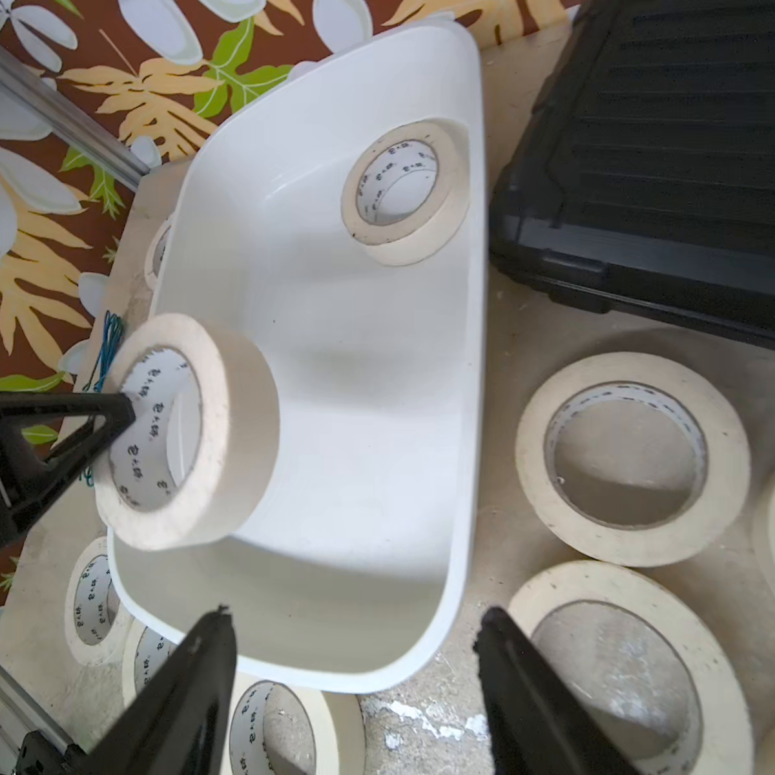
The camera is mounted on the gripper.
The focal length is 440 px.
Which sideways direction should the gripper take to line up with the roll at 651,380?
right
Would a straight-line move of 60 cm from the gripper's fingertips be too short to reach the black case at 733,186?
No.
